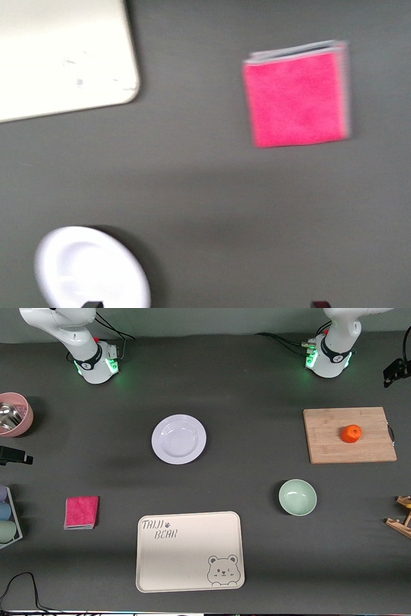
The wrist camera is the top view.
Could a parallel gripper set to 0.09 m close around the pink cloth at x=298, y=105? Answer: No.
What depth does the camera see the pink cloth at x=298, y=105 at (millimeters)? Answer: About 450 mm.
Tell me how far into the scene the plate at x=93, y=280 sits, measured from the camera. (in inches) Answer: About 25.8 in.
